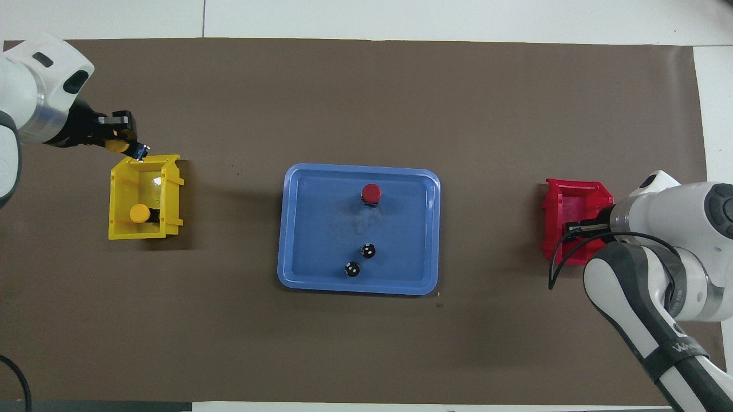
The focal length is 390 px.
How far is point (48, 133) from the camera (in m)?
0.440
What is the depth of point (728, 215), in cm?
44.8
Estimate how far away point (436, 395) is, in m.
0.814
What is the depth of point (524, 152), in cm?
87.7
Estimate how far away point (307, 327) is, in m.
0.830
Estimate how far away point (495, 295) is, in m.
0.839
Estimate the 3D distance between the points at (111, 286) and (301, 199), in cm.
44.4
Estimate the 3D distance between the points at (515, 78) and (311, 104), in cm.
46.5
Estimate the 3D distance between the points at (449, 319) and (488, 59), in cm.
58.8
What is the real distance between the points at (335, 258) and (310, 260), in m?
0.053
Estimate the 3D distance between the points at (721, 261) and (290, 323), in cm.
70.9
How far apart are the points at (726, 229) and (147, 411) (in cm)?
187.5
